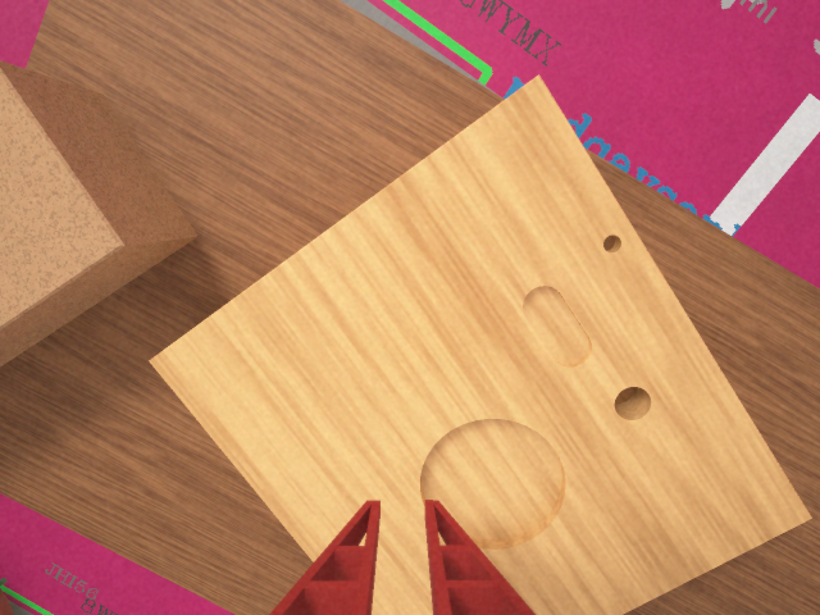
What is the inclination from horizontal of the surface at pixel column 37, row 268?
0 degrees
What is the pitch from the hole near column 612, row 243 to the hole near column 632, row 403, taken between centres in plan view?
5 cm
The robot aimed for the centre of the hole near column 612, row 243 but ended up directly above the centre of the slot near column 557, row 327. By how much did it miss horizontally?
3 cm
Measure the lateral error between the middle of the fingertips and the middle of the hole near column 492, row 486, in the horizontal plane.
3 cm
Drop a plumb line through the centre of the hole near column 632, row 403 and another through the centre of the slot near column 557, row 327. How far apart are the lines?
4 cm
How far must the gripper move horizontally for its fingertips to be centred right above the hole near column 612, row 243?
9 cm
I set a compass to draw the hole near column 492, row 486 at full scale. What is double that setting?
5 cm
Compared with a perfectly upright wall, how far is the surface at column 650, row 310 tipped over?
90 degrees
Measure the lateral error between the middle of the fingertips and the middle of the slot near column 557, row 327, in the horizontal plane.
6 cm
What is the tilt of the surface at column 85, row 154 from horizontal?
90 degrees
